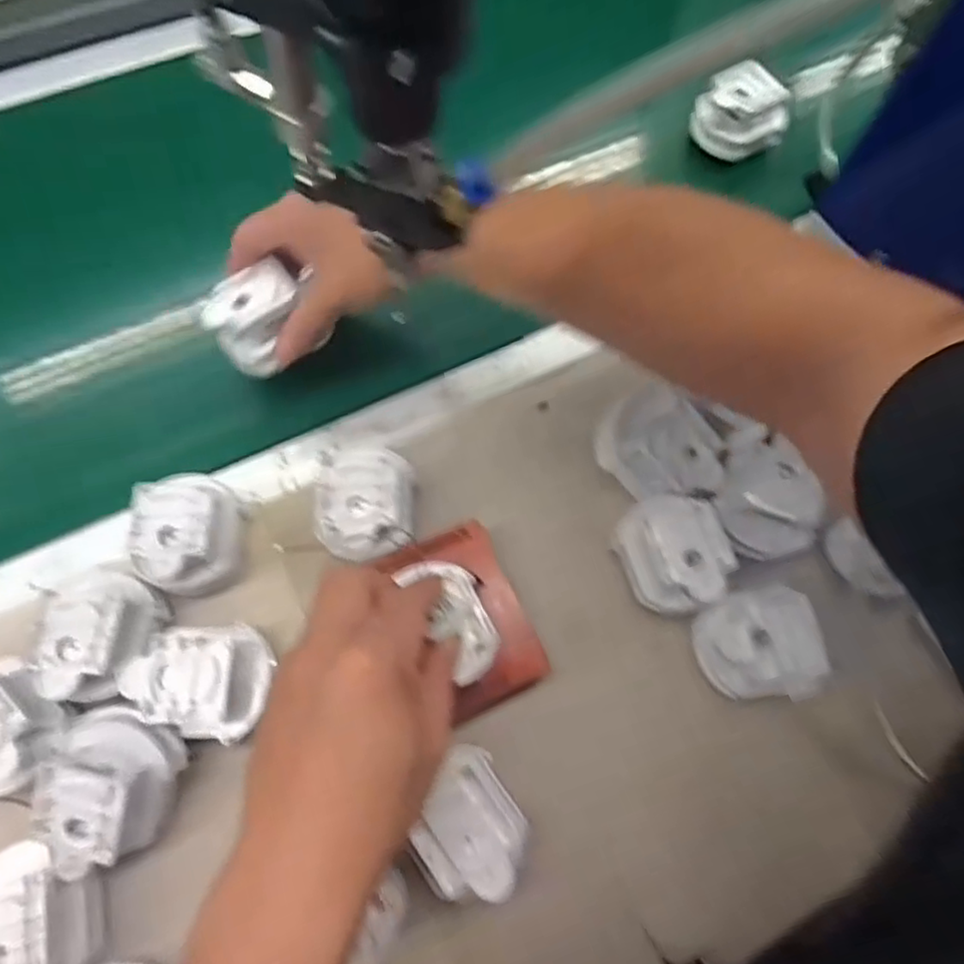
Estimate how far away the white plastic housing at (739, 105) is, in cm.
53.2
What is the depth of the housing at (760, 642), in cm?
37.6
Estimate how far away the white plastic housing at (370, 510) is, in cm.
40.8
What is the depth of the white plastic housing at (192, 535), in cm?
39.7
